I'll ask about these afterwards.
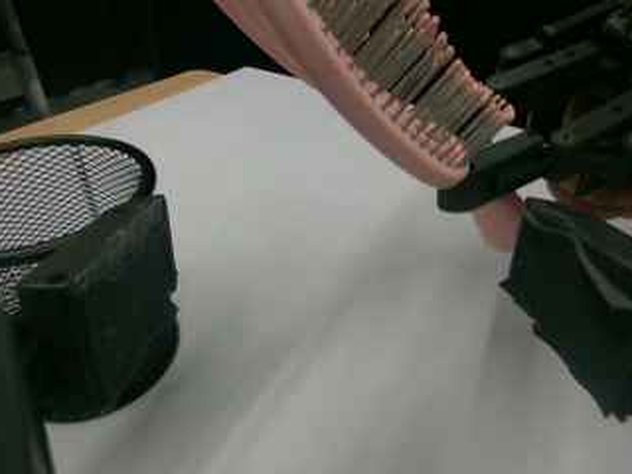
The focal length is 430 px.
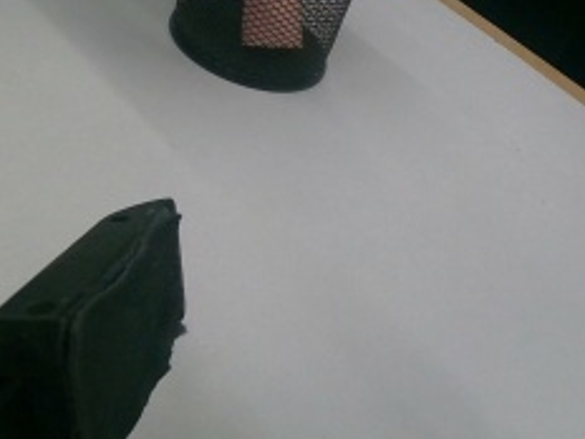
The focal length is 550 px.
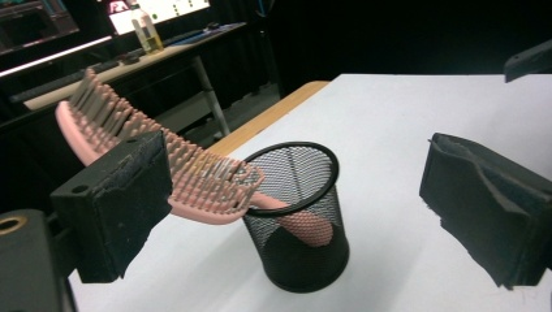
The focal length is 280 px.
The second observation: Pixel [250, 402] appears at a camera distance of 0.156 m.
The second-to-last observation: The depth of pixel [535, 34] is 1.624 m.
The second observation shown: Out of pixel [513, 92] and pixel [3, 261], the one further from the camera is pixel [513, 92].
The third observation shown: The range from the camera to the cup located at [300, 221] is 0.197 m.
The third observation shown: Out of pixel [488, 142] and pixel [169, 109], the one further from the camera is pixel [169, 109].
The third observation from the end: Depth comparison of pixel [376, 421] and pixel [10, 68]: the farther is pixel [10, 68].
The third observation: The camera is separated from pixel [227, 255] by 0.297 m.
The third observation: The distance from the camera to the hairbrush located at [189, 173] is 0.162 m.
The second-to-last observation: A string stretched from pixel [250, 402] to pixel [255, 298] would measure 0.035 m.
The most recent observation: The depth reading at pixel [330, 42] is 1.300 m.
